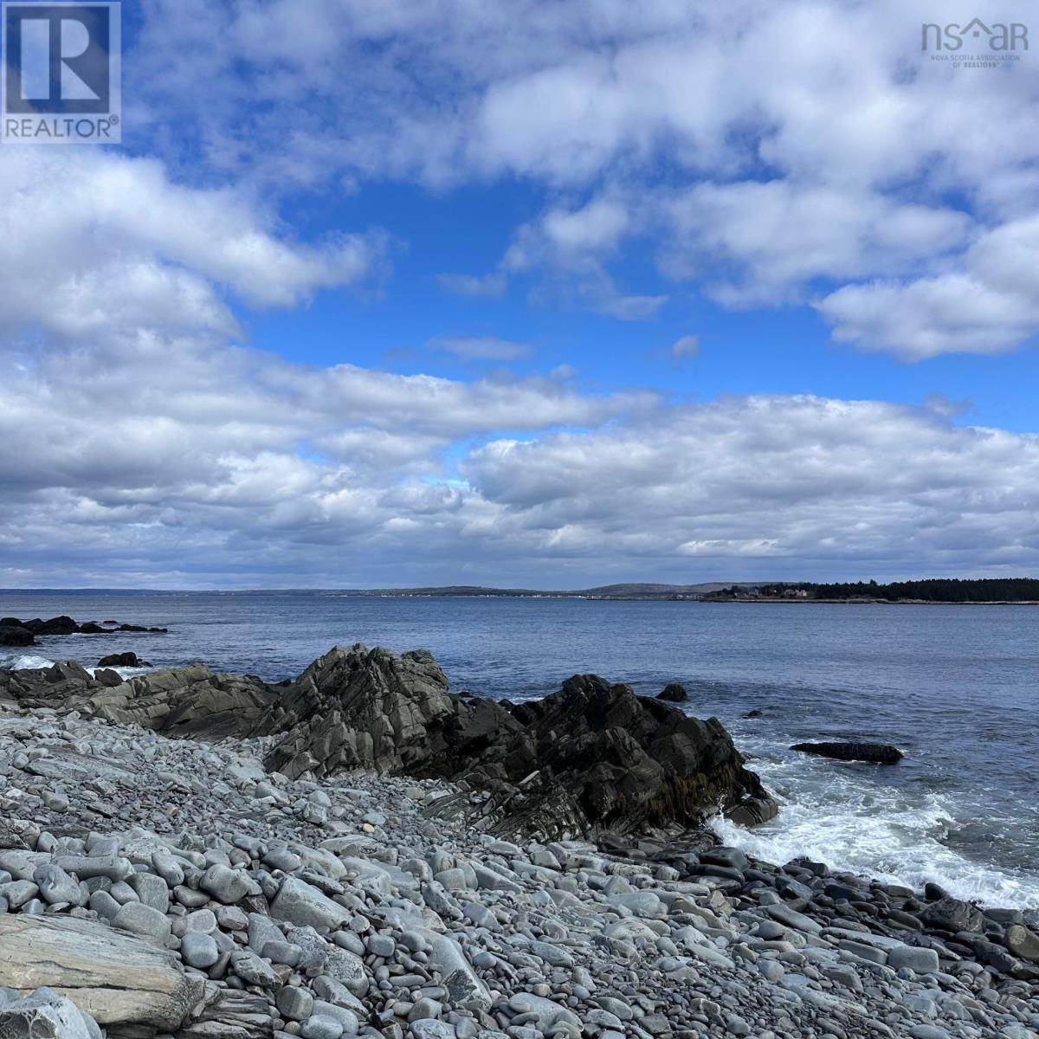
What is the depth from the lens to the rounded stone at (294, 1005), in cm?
596.5
